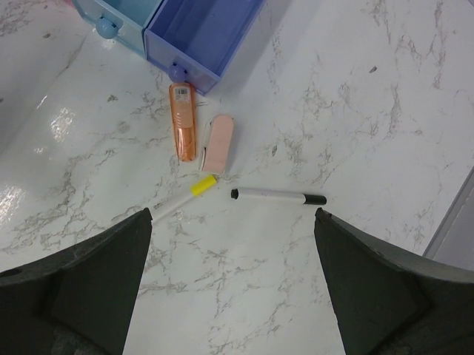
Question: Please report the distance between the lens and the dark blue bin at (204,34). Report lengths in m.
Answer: Roughly 0.320 m.

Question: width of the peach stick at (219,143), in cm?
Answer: Somewhere near 2.2 cm.

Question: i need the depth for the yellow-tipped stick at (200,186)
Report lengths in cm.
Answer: The camera is 32.5 cm from the yellow-tipped stick at (200,186).

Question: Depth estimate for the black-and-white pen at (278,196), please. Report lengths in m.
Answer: 0.350 m, roughly.

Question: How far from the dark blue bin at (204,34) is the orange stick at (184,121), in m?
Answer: My estimate is 0.101 m.

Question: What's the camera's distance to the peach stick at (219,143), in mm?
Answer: It's roughly 300 mm from the lens.

